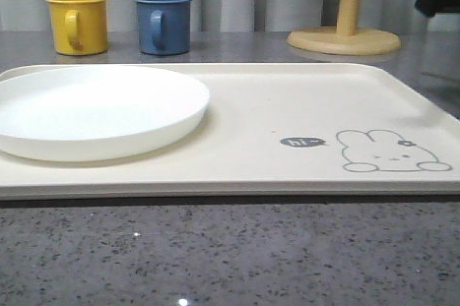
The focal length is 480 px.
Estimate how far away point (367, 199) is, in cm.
27.7
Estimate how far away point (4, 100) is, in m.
0.406
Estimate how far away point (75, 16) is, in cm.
58.4
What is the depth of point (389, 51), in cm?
63.3
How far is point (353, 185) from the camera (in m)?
0.267
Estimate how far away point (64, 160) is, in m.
0.307
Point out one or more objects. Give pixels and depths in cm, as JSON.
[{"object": "white round plate", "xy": [9, 112], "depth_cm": 40.3}, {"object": "yellow enamel mug", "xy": [78, 20], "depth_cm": 58.6}, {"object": "cream rabbit serving tray", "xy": [423, 144], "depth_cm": 34.6}, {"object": "blue enamel mug", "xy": [163, 18], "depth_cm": 58.7}, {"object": "wooden mug tree stand", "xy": [346, 37], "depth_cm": 66.5}]
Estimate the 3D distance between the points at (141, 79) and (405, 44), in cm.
58.7
